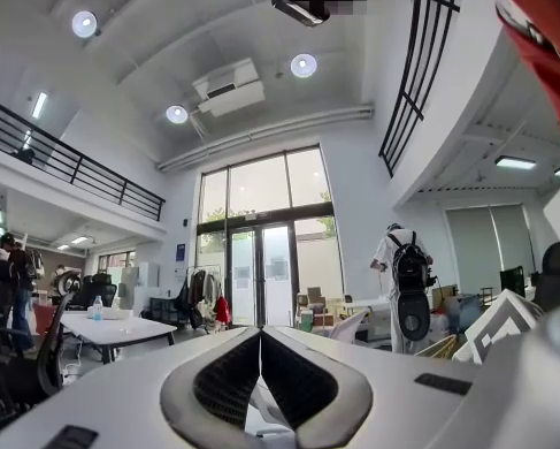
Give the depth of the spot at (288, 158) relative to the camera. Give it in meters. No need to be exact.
4.8m
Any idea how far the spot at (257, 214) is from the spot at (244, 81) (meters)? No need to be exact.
3.3m
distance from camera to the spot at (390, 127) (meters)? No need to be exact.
3.1m
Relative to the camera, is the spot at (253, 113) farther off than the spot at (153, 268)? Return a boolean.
true
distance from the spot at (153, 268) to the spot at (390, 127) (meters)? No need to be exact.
6.7m
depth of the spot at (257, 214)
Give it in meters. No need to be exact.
4.4m
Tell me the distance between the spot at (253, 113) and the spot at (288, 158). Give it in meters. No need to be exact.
1.8m
